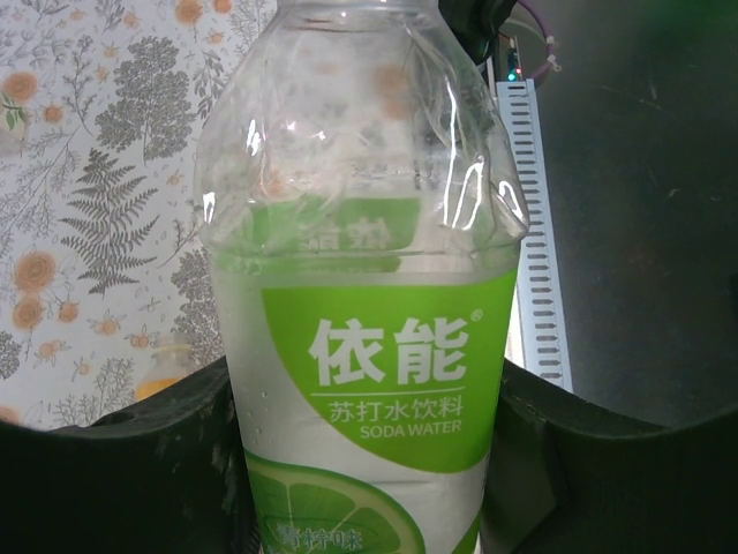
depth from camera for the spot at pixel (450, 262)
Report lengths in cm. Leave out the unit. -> 7.0
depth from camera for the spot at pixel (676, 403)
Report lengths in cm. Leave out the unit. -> 39.3
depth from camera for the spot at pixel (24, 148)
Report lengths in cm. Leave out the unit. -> 47.0
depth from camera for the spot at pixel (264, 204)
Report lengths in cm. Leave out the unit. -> 7.1
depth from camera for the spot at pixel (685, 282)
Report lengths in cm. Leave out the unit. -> 41.9
